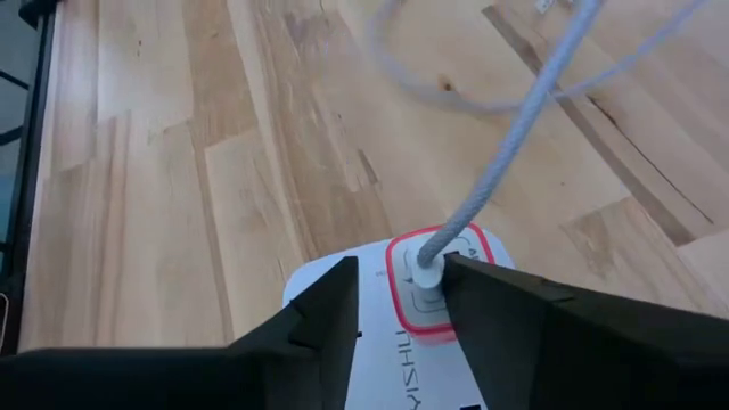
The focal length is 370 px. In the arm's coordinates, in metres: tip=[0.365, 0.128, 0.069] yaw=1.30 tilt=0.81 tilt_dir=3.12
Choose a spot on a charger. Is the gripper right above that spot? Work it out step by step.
Charger: pixel (401, 298)
Going straight down, the gripper lands at: (406, 281)
Gap right in the image ≈ -0.003 m
Gap up in the image ≈ -0.006 m
Image right, in the arm's axes = (cos(yaw), sin(yaw)) = (cos(1.30), sin(1.30)) = (0.267, 0.964)
Image up, in the arm's axes = (-sin(yaw), cos(yaw)) = (-0.964, 0.267)
Move = gap right * image right + gap up * image up = -0.003 * (0.267, 0.964) + (-0.006) * (-0.964, 0.267) = (0.005, -0.004) m
New position = tip + move = (0.365, 0.128) + (0.005, -0.004) = (0.370, 0.124) m
Length of the move = sqrt(0.005^2 + (-0.004)^2) = 0.006 m
Lined up (within 0.02 m)? 0.006 < 0.02, so yes
